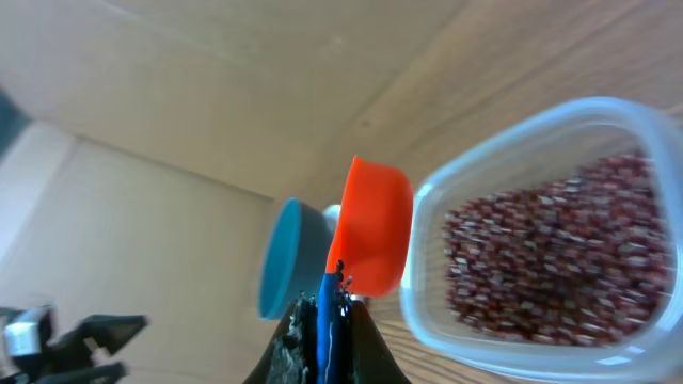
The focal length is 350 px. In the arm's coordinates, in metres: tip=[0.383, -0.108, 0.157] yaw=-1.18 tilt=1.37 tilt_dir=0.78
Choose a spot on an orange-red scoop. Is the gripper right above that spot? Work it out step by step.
Orange-red scoop: at (376, 214)
Spot straight below the gripper: (566, 364)
Error right in the picture ≈ -0.006 m
Error up in the picture ≈ 0.047 m
Picture right, in the arm's axes = (cos(yaw), sin(yaw)) = (cos(-1.18), sin(-1.18)) = (0.381, -0.925)
Picture up, in the arm's axes = (-sin(yaw), cos(yaw)) = (0.925, 0.381)
Move = error right × picture right + error up × picture up = -0.006 × (0.381, -0.925) + 0.047 × (0.925, 0.381) = (0.041, 0.023) m
Goal = tip + move = (0.383, -0.108) + (0.041, 0.023) = (0.424, -0.085) m
Length of the move = √(0.041² + 0.023²) = 0.047 m
Lined up (within 0.02 m)? 0.047 ≥ 0.02, so no
